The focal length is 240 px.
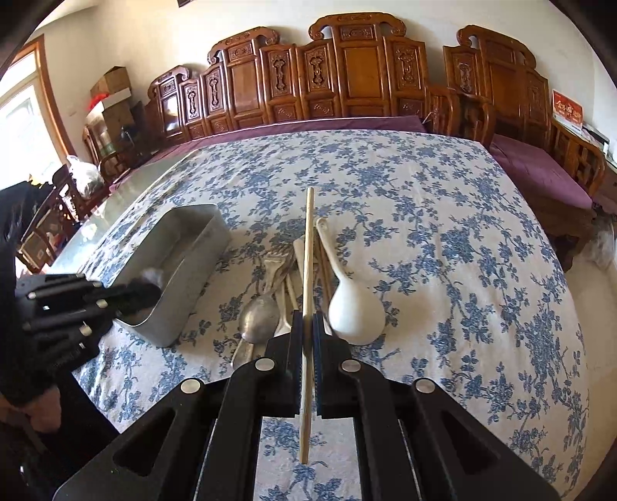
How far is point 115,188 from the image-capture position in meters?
1.19

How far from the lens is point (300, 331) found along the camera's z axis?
10.1 cm

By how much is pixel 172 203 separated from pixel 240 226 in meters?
0.25

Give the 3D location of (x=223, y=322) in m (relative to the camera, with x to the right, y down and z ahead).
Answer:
(-0.093, 0.070, 0.248)

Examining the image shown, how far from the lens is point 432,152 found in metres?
0.45

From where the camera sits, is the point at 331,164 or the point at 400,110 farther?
the point at 400,110

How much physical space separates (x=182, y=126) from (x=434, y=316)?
6.295ft

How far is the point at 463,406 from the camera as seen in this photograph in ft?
0.47

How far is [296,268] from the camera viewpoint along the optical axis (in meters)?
0.28

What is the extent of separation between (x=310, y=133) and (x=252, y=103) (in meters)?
0.88

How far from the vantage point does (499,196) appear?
31.8cm

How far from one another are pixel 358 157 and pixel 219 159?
40.0 cm

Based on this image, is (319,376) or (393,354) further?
(393,354)

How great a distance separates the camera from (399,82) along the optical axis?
89.3cm

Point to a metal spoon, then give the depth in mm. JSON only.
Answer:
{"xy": [260, 318], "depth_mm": 236}

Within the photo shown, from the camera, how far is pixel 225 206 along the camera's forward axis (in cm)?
41.7

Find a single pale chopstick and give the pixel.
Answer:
[307, 308]

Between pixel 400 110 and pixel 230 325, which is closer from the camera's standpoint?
pixel 230 325

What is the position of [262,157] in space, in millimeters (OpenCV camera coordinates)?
(-111, -257, 550)
